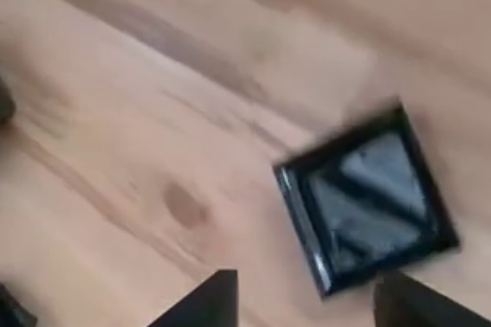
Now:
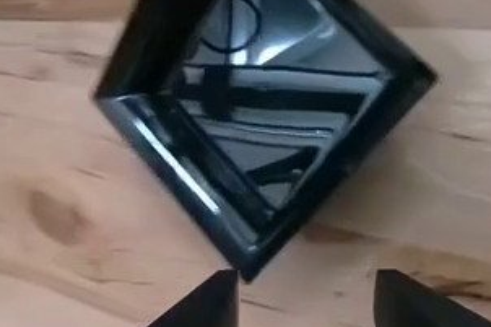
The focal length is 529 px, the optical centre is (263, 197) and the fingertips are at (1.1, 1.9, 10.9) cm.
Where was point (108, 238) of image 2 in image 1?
[221, 236]
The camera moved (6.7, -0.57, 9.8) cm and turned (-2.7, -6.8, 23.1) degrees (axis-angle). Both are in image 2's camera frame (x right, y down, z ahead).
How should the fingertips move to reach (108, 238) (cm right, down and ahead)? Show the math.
Match in image 1: (221, 236)
Lens distortion: small
With the camera's turn undone = (221, 236) rotated by (2.7, 6.8, -23.1) degrees = (296, 212)
Shift in x = 296 - 108 = 188 px
Pixels from centre = 296 - 263 = 33 px
Depth = (focal length * move right - pixels from centre * move ahead) / shift = (529 * 6.7 - 33 * 9.8) / 188 = (3544.3 - 323.4) / 188 = 3220.9 / 188 = 17.1 cm
Right of the camera = (x - centre x) * depth / focal length = (108 - 263) * 17.1 / 529 = -5.0 cm
Down from the camera = (y - centre y) * depth / focal length = (238 - 197) * 17.1 / 529 = 1.3 cm
From the fingertips = (right, down, depth) - fingertips = (-5.0, 1.3, 17.1) - (1.1, 1.9, 10.9) = (-6.1, -0.6, 6.2) cm
If I closed now, would that point be between the fingertips? no
